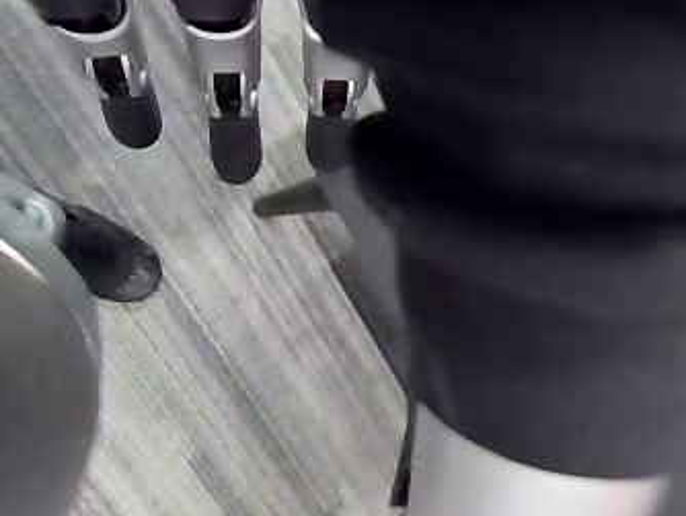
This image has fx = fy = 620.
Q1. What is the distance between the camera and point <584, 292>?
a) 3.1 centimetres b) 5.9 centimetres c) 1.7 centimetres d) 11.0 centimetres
A1. b) 5.9 centimetres

Q2. Quick one: depth of point <233, 397>?
a) 66.1 centimetres b) 32.2 centimetres
A2. a) 66.1 centimetres

Q3. What's the camera-distance offset of point <270, 453> beyond point <674, 422>?
a) 95.3 centimetres b) 146.1 centimetres c) 62.1 centimetres d) 40.5 centimetres
A3. c) 62.1 centimetres

Q4. Camera-to-point <274, 227> range?
a) 65.9 centimetres b) 40.3 centimetres
A4. a) 65.9 centimetres

Q5. Quick check: how far is point <270, 453> from point <674, 422>?
a) 276.5 centimetres b) 135.4 centimetres c) 66.3 centimetres d) 32.5 centimetres
A5. c) 66.3 centimetres

Q6. Has point <475, 325> got more than 12 centimetres of space between it and the camera?
a) No b) Yes
A6. a) No

Q7. What's the range from the camera to point <161, 301>?
a) 60.8 centimetres b) 92.4 centimetres
A7. a) 60.8 centimetres

